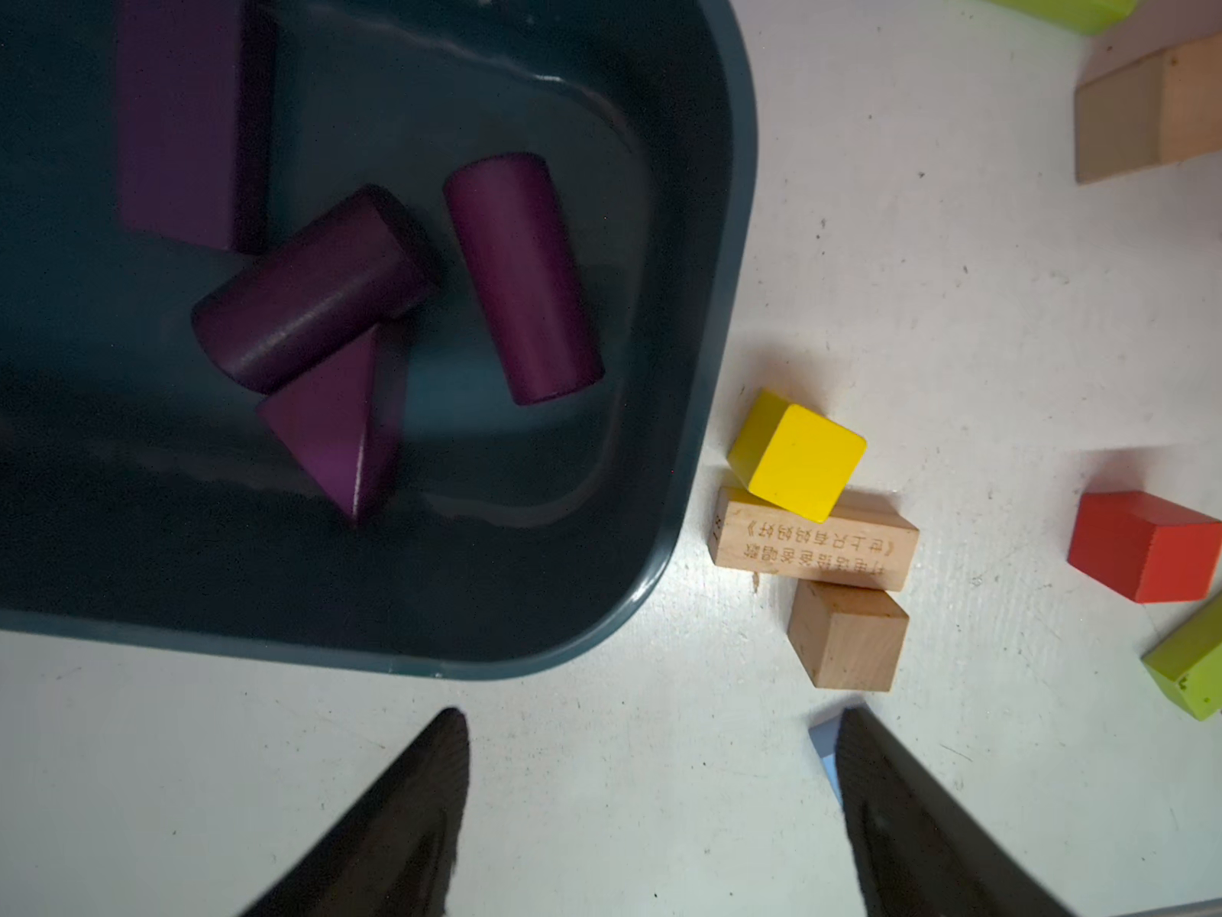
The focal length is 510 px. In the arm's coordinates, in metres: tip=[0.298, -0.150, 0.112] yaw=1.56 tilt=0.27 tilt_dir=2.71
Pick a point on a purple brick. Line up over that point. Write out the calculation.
Purple brick: at (193, 49)
Spot straight below the gripper: (636, 630)
Gap right in the image ~ -0.108 m
Gap up in the image ~ 0.135 m
Image right, in the arm's axes = (cos(yaw), sin(yaw)) = (cos(1.56), sin(1.56)) = (0.011, 1.000)
Image up, in the arm's axes = (-sin(yaw), cos(yaw)) = (-1.000, 0.011)
Move = gap right * image right + gap up * image up = -0.108 * (0.011, 1.000) + 0.135 * (-1.000, 0.011) = (-0.136, -0.107) m
Target = tip + move = (0.298, -0.150) + (-0.136, -0.107) = (0.162, -0.257) m
Distance to move = sqrt((-0.136)**2 + (-0.107)**2) = 0.173 m
Lined up already (within 0.02 m)? 0.173 >= 0.02, so no
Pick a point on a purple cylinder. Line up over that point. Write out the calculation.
Purple cylinder: at (499, 192)
Spot straight below the gripper: (636, 630)
Gap right in the image ~ -0.032 m
Gap up in the image ~ 0.102 m
Image right, in the arm's axes = (cos(yaw), sin(yaw)) = (cos(1.56), sin(1.56)) = (0.011, 1.000)
Image up, in the arm's axes = (-sin(yaw), cos(yaw)) = (-1.000, 0.011)
Move = gap right * image right + gap up * image up = -0.032 * (0.011, 1.000) + 0.102 * (-1.000, 0.011) = (-0.102, -0.031) m
Target = tip + move = (0.298, -0.150) + (-0.102, -0.031) = (0.196, -0.181) m
Distance to move = sqrt((-0.102)**2 + (-0.031)**2) = 0.107 m
Lined up already (within 0.02 m)? 0.107 >= 0.02, so no
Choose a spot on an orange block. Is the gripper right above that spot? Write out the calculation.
Orange block: at (1146, 545)
Spot straight below the gripper: (636, 630)
Gap right in the image ~ 0.187 m
Gap up in the image ~ -0.004 m
Image right, in the arm's axes = (cos(yaw), sin(yaw)) = (cos(1.56), sin(1.56)) = (0.011, 1.000)
Image up, in the arm's axes = (-sin(yaw), cos(yaw)) = (-1.000, 0.011)
Move = gap right * image right + gap up * image up = 0.187 * (0.011, 1.000) + (-0.004) * (-1.000, 0.011) = (0.006, 0.187) m
Target = tip + move = (0.298, -0.150) + (0.006, 0.187) = (0.304, 0.037) m
Distance to move = sqrt(0.006**2 + 0.187**2) = 0.187 m
Lined up (within 0.02 m)? 0.187 >= 0.02, so no
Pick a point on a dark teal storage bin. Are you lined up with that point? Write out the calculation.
Dark teal storage bin: at (117, 513)
Spot straight below the gripper: (636, 630)
Gap right in the image ~ -0.148 m
Gap up in the image ~ 0.020 m
Image right, in the arm's axes = (cos(yaw), sin(yaw)) = (cos(1.56), sin(1.56)) = (0.011, 1.000)
Image up, in the arm's axes = (-sin(yaw), cos(yaw)) = (-1.000, 0.011)
Move = gap right * image right + gap up * image up = -0.148 * (0.011, 1.000) + 0.020 * (-1.000, 0.011) = (-0.022, -0.148) m
Target = tip + move = (0.298, -0.150) + (-0.022, -0.148) = (0.276, -0.298) m
Distance to move = sqrt((-0.022)**2 + (-0.148)**2) = 0.150 m
Lined up (within 0.02 m)? 0.150 >= 0.02, so no
